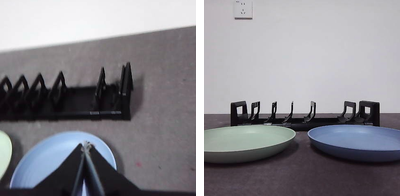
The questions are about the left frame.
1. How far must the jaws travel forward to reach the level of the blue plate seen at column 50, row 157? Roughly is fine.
About 27cm along the axis.
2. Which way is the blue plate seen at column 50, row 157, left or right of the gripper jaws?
Left for the blue plate seen at column 50, row 157.
